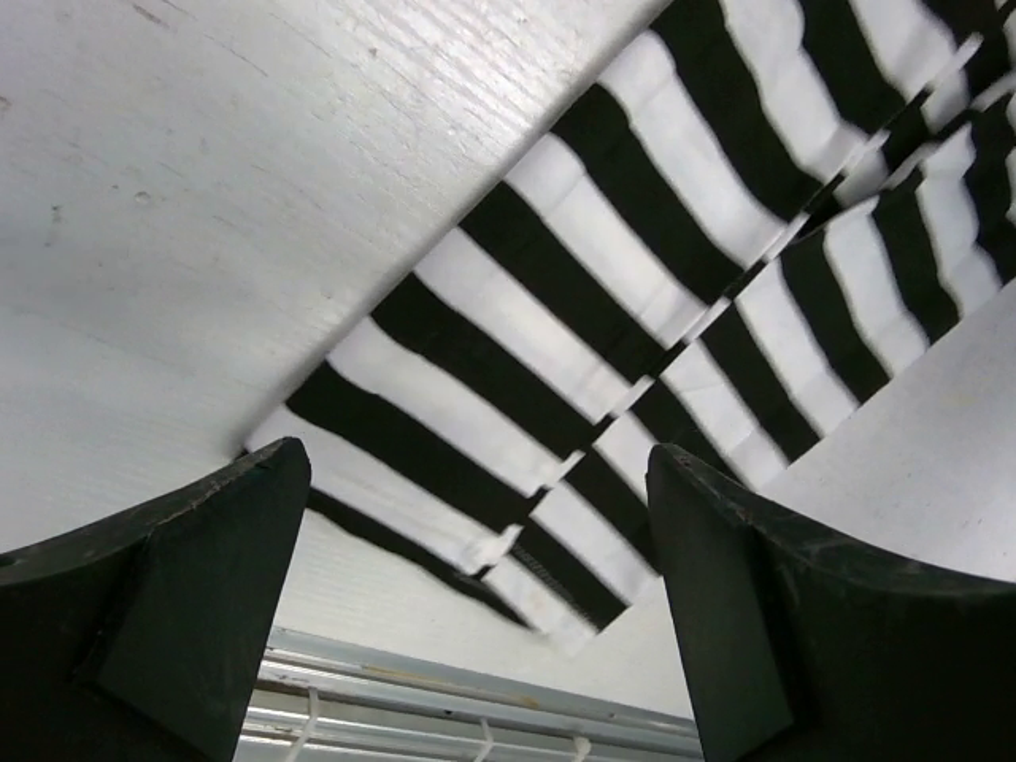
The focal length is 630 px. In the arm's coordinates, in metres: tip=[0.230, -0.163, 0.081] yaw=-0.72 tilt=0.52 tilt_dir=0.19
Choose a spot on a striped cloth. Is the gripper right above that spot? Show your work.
Striped cloth: pixel (767, 210)
Spot straight below the gripper: (411, 345)
Offset right in the picture ~ 0.130 m
Offset up in the picture ~ 0.037 m
Picture right, in the arm's axes = (cos(yaw), sin(yaw)) = (cos(-0.72), sin(-0.72)) = (0.752, -0.659)
Picture up, in the arm's axes = (-sin(yaw), cos(yaw)) = (0.659, 0.752)
Move = offset right * picture right + offset up * picture up = 0.130 * (0.752, -0.659) + 0.037 * (0.659, 0.752) = (0.122, -0.058) m
Target = tip + move = (0.230, -0.163) + (0.122, -0.058) = (0.352, -0.221) m
Distance to move = sqrt(0.122**2 + (-0.058)**2) = 0.135 m
Lined up (within 0.02 m)? 0.135 >= 0.02, so no
